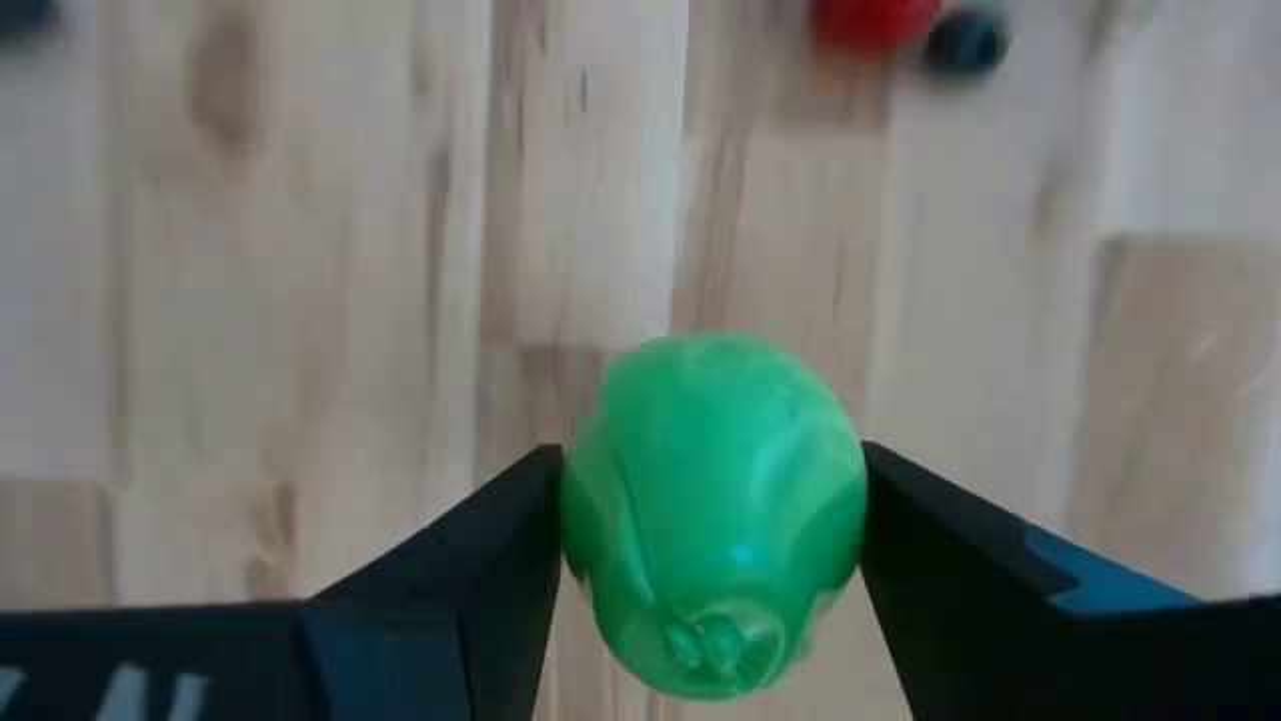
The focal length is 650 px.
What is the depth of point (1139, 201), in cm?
13.3
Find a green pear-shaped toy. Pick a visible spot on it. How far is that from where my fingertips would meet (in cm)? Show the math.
Where the fingertips would meet: pixel (714, 473), depth ≈ 10.9 cm
Green pear-shaped toy: pixel (713, 489), depth ≈ 8.1 cm
Ahead = object depth - fingertip depth = 8.1 - 10.9 = -2.8 cm
Right of the fingertips ≈ -0.3 cm
Down from the fingertips ≈ -0.3 cm
Total distance = √(ahead² + right² + down²) = √((-2.8)² + (-0.3)² + (-0.3)²) = 2.8 cm
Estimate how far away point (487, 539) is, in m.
0.07
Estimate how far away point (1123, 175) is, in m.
0.13
